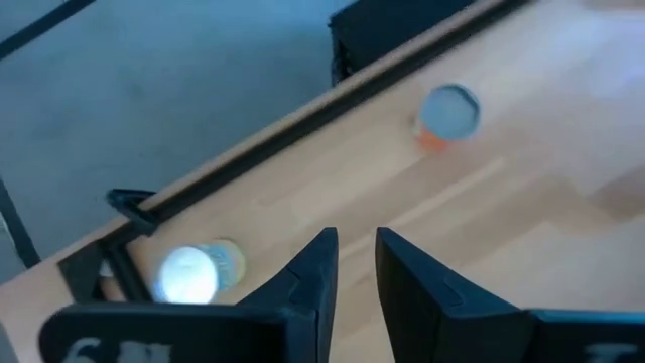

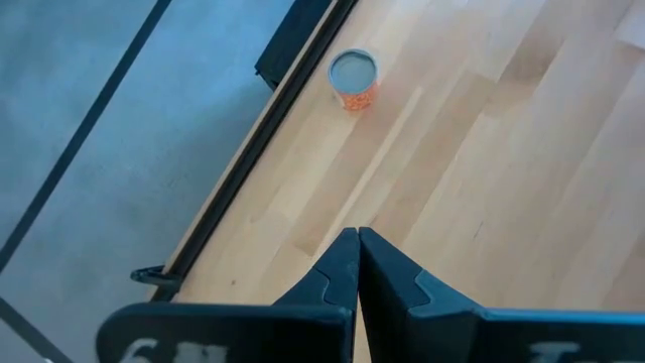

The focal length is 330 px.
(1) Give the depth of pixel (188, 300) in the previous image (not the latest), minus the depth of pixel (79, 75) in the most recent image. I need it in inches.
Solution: -52.4 inches
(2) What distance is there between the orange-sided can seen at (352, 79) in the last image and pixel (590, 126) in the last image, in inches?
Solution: Around 12.5 inches
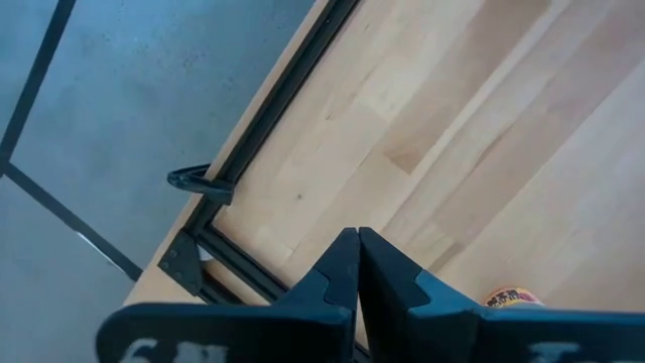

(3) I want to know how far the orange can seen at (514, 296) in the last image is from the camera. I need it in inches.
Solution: Around 12.7 inches
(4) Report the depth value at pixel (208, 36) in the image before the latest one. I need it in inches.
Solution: Around 60.9 inches
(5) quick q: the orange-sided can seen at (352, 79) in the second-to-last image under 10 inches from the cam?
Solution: No
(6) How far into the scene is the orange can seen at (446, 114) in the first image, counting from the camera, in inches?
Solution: Around 14.2 inches
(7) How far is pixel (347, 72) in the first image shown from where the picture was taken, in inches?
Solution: Around 34.7 inches
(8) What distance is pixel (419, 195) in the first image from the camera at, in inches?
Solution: Around 16.1 inches
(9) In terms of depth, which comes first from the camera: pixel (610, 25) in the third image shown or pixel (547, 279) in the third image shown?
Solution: Pixel (610, 25) in the third image shown
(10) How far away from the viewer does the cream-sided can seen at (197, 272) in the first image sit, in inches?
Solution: Around 12.6 inches
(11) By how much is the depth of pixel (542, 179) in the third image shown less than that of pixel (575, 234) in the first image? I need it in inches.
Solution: 2.8 inches
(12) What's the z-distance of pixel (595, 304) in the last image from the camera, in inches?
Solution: Around 12.9 inches
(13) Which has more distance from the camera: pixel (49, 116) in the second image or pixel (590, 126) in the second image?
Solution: Pixel (49, 116) in the second image
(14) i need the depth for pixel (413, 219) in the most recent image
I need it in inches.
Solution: Around 13.7 inches
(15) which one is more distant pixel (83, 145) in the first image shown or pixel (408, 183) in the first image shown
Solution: Pixel (83, 145) in the first image shown
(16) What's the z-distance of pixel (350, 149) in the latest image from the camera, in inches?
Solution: Around 13.8 inches
